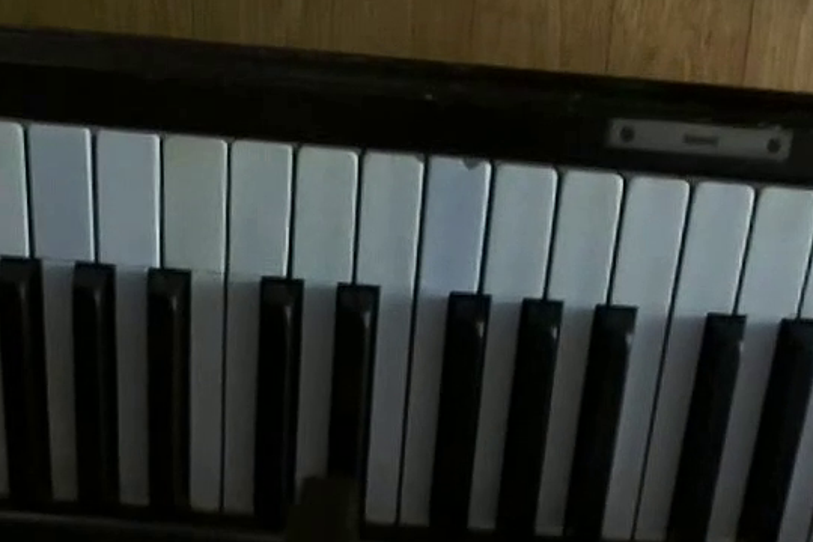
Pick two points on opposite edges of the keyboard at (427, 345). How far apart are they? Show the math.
True size ~ 18.5 cm
Endpoints: (412, 536), (451, 68)
Apparent size = sqrt((451 - 412)**2 + (536 - 68)**2) = 470 px
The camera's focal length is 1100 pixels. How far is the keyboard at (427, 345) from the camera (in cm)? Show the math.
Distance from the camera = focal length * true size / apparent size = 1100 * 18.5 / 470 = 43.3 cm
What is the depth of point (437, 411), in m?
0.43
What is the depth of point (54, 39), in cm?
41.8
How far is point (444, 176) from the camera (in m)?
0.40
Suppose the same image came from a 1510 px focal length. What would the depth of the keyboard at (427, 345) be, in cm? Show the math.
Distance from the camera = focal length * true size / apparent size = 1510 * 18.5 / 470 = 59.4 cm
